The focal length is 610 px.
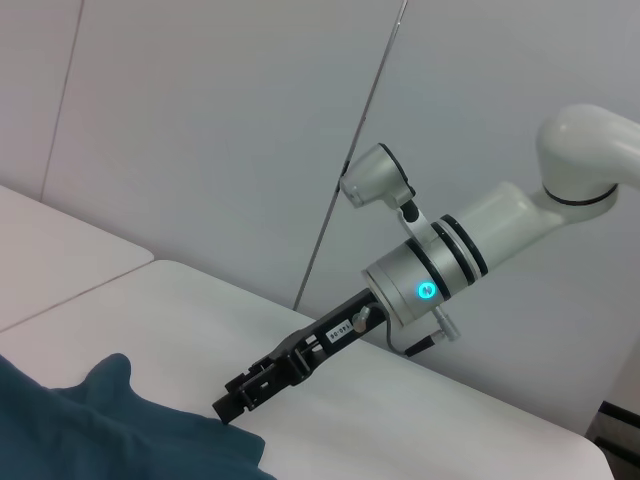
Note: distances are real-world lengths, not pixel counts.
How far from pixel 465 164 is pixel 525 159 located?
0.065 m

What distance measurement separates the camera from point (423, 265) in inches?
18.22

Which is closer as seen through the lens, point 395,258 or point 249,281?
point 395,258

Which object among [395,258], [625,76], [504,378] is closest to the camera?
[395,258]

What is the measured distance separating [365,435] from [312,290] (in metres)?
0.257

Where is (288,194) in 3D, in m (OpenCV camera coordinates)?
(-0.031, -0.062, 0.766)

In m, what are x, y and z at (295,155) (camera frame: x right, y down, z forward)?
(-0.022, -0.109, 0.753)

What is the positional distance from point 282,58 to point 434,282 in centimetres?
38.8

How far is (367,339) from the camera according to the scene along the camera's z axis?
77.9cm

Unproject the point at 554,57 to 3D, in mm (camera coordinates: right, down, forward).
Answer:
(259, -200, 662)

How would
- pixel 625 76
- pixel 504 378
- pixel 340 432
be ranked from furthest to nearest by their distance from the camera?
pixel 504 378
pixel 625 76
pixel 340 432

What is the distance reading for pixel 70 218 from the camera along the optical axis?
81.9cm

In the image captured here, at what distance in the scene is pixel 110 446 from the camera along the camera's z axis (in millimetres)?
433

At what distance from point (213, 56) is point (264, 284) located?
293 millimetres

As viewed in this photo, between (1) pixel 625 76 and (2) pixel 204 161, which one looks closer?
(1) pixel 625 76

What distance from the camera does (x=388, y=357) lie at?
2.432ft

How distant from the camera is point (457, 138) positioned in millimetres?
706

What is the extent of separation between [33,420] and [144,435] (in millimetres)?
76

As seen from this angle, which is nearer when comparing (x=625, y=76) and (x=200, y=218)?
(x=625, y=76)

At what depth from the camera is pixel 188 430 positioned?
470mm

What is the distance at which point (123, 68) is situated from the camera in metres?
0.775

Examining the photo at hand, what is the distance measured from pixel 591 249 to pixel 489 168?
0.146m

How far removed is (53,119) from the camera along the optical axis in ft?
2.667
